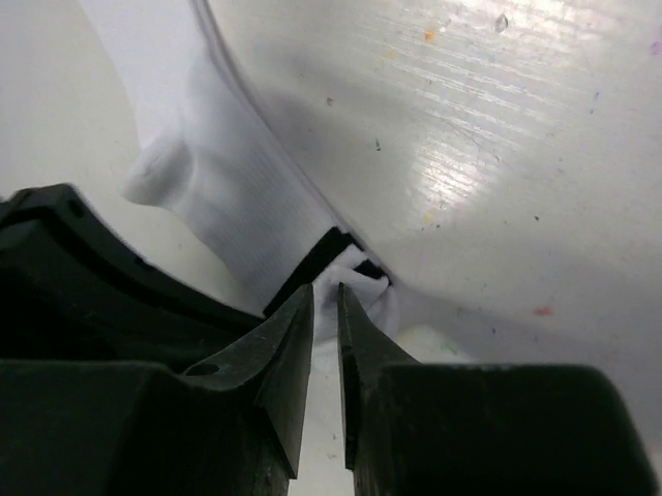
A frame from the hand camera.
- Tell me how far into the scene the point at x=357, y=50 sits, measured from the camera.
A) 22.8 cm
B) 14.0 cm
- B
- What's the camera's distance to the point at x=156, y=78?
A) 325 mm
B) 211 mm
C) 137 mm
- B
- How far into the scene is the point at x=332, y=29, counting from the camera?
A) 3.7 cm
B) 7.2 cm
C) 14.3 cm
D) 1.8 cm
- C
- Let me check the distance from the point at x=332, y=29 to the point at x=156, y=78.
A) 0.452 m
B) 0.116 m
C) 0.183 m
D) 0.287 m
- B
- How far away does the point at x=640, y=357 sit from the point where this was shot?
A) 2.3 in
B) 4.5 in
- B
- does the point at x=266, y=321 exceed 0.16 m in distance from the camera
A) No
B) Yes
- A
